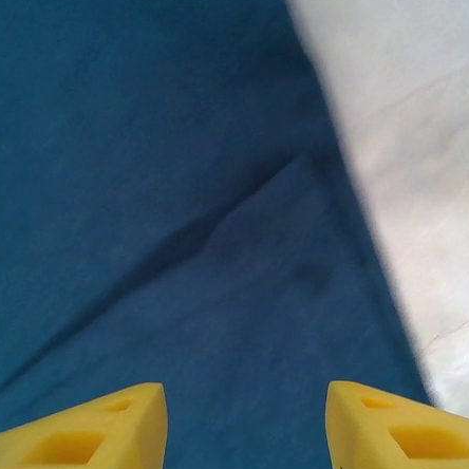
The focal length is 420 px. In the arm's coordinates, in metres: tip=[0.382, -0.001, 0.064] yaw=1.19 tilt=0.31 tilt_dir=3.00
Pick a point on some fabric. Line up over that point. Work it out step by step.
Fabric: pixel (116, 183)
Where the gripper would land: (254, 324)
Offset right in the image: about -0.046 m
Offset up in the image: about 0.050 m
Image right, in the arm's axes = (cos(yaw), sin(yaw)) = (cos(1.19), sin(1.19)) = (0.372, 0.928)
Image up, in the arm's axes = (-sin(yaw), cos(yaw)) = (-0.928, 0.372)
Move = offset right * image right + offset up * image up = -0.046 * (0.372, 0.928) + 0.050 * (-0.928, 0.372) = (-0.064, -0.024) m
Target = tip + move = (0.382, -0.001) + (-0.064, -0.024) = (0.318, -0.025) m
Distance to move = sqrt((-0.064)^2 + (-0.024)^2) = 0.068 m
Already lined up (within 0.02 m)? 0.068 >= 0.02, so no
